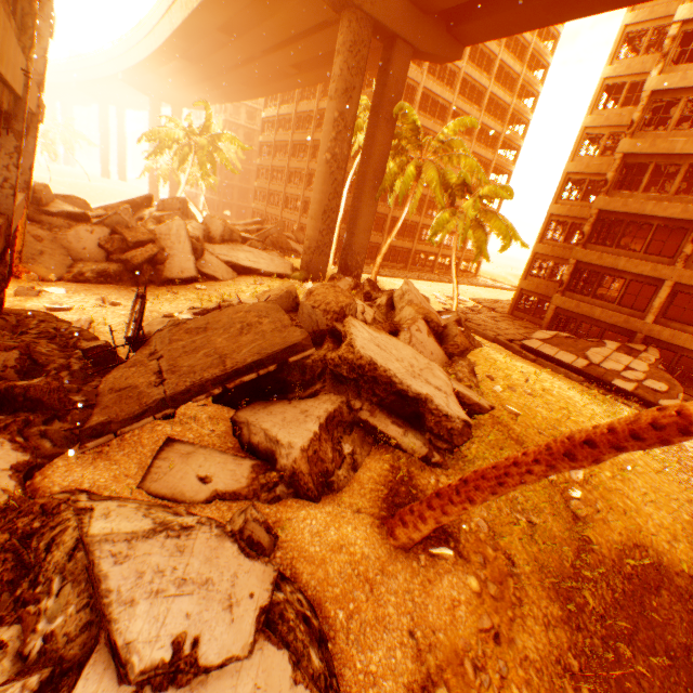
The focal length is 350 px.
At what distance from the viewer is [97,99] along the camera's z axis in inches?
2419

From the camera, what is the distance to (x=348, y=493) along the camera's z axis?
5680 mm

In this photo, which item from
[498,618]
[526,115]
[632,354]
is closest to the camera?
[498,618]

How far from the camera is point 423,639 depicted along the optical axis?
4.44 metres

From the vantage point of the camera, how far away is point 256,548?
4.21 m

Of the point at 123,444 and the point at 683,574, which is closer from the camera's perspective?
the point at 123,444

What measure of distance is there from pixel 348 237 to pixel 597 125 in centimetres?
1980

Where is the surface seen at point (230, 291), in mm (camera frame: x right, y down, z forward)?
(-5241, -2462, 15602)

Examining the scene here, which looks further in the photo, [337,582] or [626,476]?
[626,476]

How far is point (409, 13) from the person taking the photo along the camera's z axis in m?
18.0

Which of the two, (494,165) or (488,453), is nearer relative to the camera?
(488,453)

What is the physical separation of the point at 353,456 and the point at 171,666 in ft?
12.8

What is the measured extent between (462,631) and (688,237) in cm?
2242

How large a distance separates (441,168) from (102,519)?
74.9 feet

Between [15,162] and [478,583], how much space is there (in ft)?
38.7

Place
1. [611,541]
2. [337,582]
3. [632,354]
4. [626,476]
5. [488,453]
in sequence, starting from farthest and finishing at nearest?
[632,354] → [626,476] → [611,541] → [488,453] → [337,582]

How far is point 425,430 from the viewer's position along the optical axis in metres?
6.86

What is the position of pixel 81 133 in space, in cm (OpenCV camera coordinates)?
(-4510, -3625, 5903)

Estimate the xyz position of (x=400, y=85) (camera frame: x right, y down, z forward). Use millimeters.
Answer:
(3021, -14740, 19531)

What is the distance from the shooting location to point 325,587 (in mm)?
4312

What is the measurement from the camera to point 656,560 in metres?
8.09

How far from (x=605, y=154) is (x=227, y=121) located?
53.7 meters

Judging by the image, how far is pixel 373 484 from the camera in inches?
233
